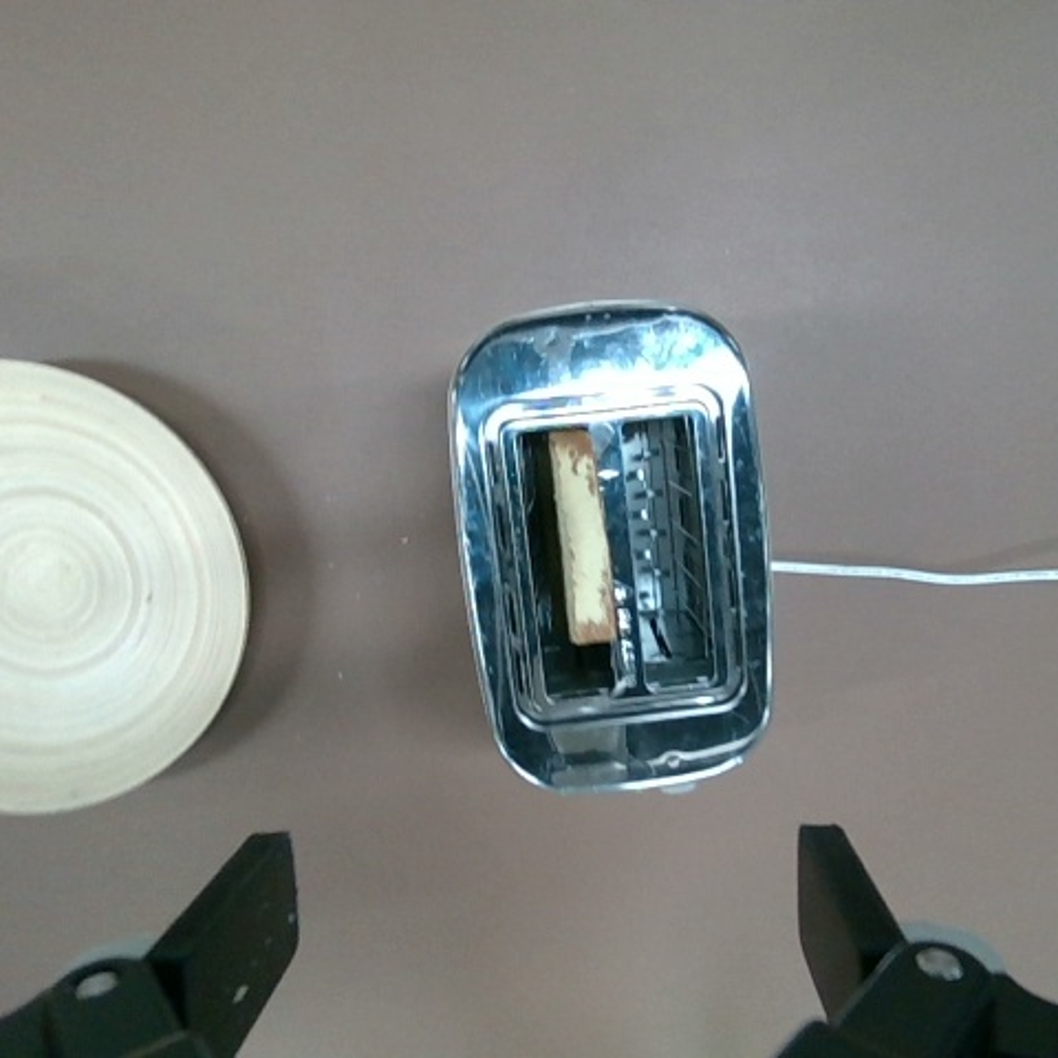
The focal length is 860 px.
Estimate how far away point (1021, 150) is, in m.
0.58
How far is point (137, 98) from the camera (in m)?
0.55
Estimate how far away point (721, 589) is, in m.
0.44
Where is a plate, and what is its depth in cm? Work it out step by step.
Location: (73, 567)
Endpoints: (71, 373), (71, 807)
Span in pixels = 807 − 373 = 434 px
True span ≈ 29.9 cm
Distance from the camera = focal length × true span ÷ span in pixels = 860 × 29.9 ÷ 434 = 59.2 cm
